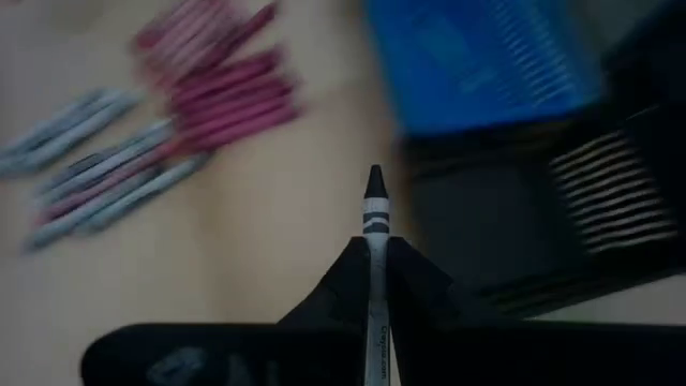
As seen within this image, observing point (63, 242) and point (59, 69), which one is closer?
point (63, 242)

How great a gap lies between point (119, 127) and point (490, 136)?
0.24 meters

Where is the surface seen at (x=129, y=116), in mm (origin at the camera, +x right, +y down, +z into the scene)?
(-147, -54, 234)

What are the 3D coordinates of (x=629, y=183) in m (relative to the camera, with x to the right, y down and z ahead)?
(0.191, -0.008, 0.231)

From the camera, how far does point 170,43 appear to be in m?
0.25

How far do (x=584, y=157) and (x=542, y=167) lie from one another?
0.089 feet

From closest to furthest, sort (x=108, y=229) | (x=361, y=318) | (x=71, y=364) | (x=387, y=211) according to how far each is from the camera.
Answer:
(x=361, y=318) < (x=387, y=211) < (x=71, y=364) < (x=108, y=229)

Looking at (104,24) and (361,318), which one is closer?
(361,318)

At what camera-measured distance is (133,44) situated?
24.9cm

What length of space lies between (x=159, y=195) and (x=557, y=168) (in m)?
0.28

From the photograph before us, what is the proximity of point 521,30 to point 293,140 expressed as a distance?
18.4 centimetres

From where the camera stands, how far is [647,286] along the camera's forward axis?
0.24 metres

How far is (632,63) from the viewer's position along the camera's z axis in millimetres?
259

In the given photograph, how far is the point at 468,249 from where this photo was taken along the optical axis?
9.28 inches

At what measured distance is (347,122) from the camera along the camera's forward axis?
254 mm

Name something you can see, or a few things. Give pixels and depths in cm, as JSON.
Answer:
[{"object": "single grey crayon", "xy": [374, 214], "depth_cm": 10.2}]

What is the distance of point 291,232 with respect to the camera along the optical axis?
22.4cm

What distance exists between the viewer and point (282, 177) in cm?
23.5
